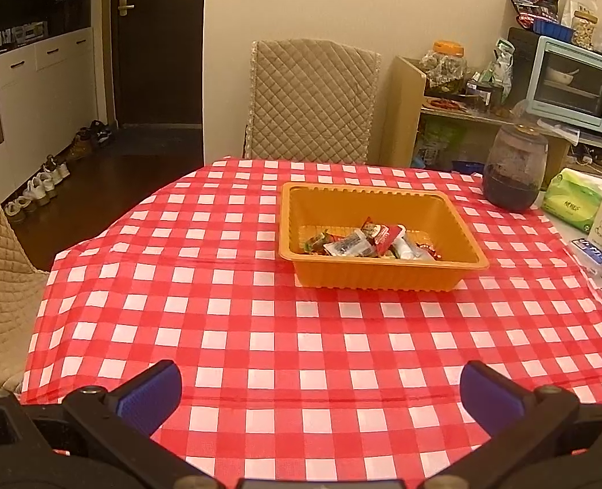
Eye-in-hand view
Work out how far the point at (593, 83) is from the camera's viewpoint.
1.23 m
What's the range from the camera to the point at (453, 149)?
1.65 m
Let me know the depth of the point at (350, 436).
0.38 m
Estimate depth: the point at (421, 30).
1.43 m
